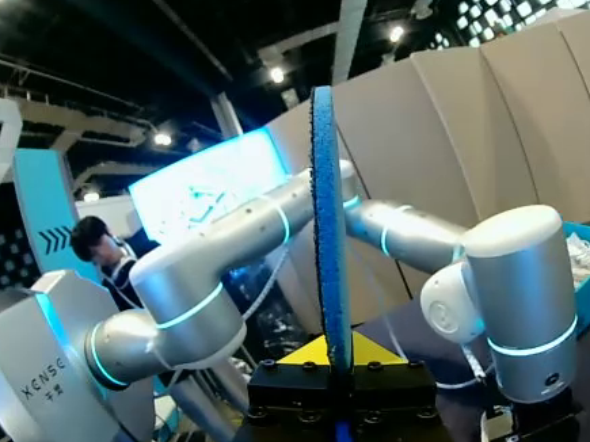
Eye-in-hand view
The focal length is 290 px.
Estimate how far pixel <483, 29> lies from pixel <225, 29> in the physical scene.
about 4.43 metres

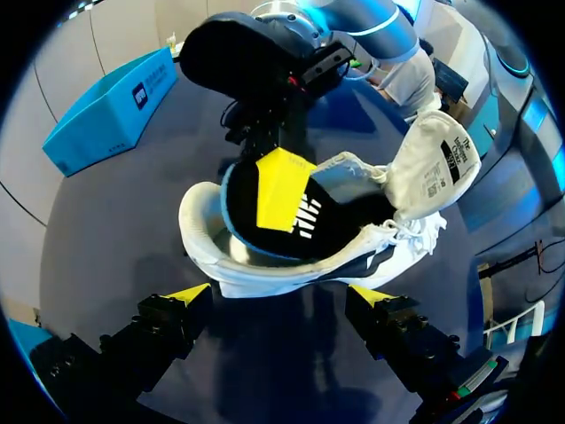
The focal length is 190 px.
Estimate how far pixel <185, 305> lies from pixel <142, 156> in the physical scene.
about 0.33 metres

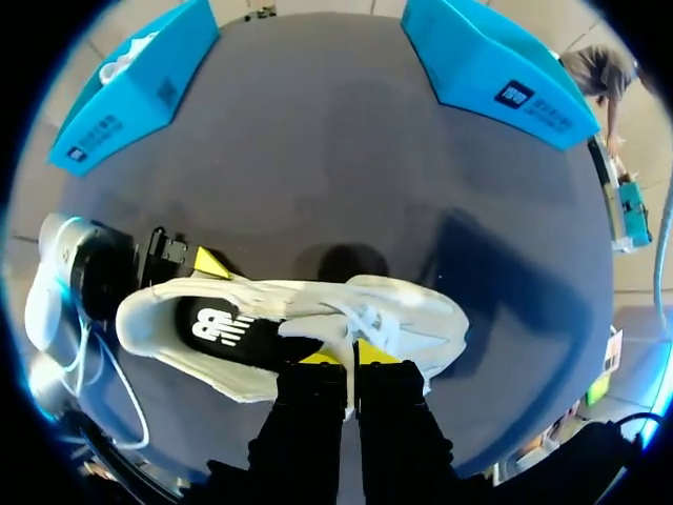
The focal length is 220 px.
Estimate how far pixel <485, 358> lies from pixel <385, 136> in the physical scene.
about 0.30 metres

